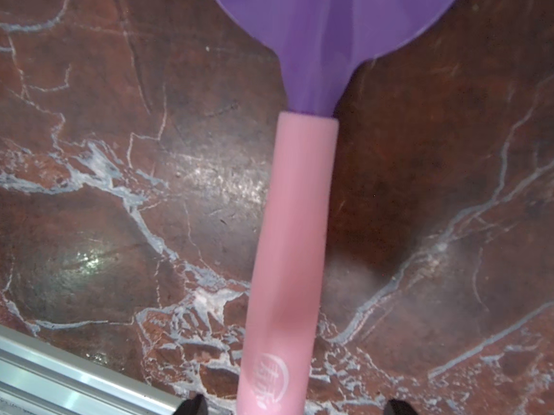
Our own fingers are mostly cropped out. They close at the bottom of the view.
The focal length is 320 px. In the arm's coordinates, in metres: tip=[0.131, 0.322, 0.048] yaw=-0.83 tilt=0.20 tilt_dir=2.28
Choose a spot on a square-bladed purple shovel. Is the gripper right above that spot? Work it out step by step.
Square-bladed purple shovel: at (291, 237)
Where the gripper would land: (302, 378)
Error right in the picture: about -0.005 m
Error up in the picture: about 0.044 m
Picture right, in the arm's axes = (cos(yaw), sin(yaw)) = (cos(-0.83), sin(-0.83)) = (0.675, -0.738)
Picture up, in the arm's axes = (-sin(yaw), cos(yaw)) = (0.738, 0.675)
Move = error right * picture right + error up * picture up = -0.005 * (0.675, -0.738) + 0.044 * (0.738, 0.675) = (0.029, 0.033) m
New position = tip + move = (0.131, 0.322) + (0.029, 0.033) = (0.160, 0.355) m
Length of the move = sqrt(0.029^2 + 0.033^2) = 0.044 m
Lined up (within 0.02 m)? 0.044 >= 0.02, so no
